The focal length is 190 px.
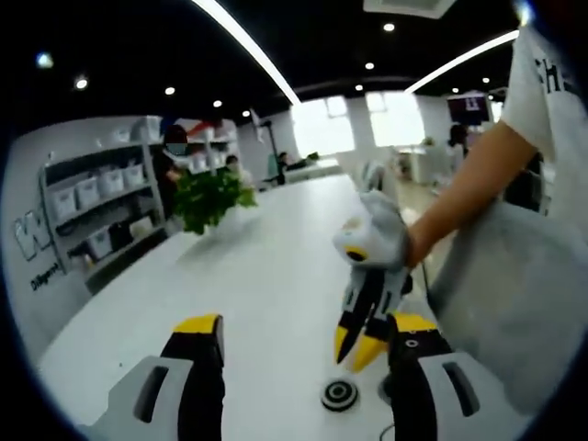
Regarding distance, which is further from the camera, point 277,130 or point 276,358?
point 277,130

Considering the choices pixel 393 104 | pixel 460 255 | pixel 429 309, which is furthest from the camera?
pixel 393 104

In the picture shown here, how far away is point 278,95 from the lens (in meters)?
4.121

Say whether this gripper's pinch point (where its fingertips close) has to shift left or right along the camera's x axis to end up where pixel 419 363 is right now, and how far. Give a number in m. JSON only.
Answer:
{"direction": "right", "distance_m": 0.043}

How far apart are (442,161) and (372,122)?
208.9cm

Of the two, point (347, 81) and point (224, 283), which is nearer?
point (224, 283)

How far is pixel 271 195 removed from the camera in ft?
5.075

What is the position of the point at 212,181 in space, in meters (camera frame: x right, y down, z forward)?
(-0.339, -0.172, 0.685)

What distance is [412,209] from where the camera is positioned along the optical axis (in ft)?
9.121

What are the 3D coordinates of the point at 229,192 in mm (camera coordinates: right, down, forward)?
(-265, -124, 682)

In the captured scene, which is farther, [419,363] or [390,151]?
[390,151]

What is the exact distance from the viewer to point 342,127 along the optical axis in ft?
15.077

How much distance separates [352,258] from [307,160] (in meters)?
4.074

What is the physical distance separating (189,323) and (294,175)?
335.2cm

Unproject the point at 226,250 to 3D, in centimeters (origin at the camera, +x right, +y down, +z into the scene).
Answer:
(-27.0, 8.9, 67.2)

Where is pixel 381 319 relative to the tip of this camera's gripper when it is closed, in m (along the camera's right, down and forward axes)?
(0.084, 0.042, 0.064)

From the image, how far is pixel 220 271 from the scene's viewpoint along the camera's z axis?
20.91 inches

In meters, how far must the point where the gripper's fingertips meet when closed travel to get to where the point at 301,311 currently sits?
0.234

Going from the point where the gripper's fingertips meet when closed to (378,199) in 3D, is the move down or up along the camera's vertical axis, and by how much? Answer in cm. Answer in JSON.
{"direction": "up", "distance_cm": 8.4}

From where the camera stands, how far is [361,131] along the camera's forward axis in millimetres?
4546

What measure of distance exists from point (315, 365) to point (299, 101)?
5.587 metres

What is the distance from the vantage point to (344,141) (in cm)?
470.2

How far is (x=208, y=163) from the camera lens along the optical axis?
3.250 m

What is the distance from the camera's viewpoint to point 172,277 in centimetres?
54.1

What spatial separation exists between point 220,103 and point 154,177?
8.354 ft

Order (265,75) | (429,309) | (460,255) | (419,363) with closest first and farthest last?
1. (419,363)
2. (460,255)
3. (429,309)
4. (265,75)

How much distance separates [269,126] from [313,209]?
1489mm
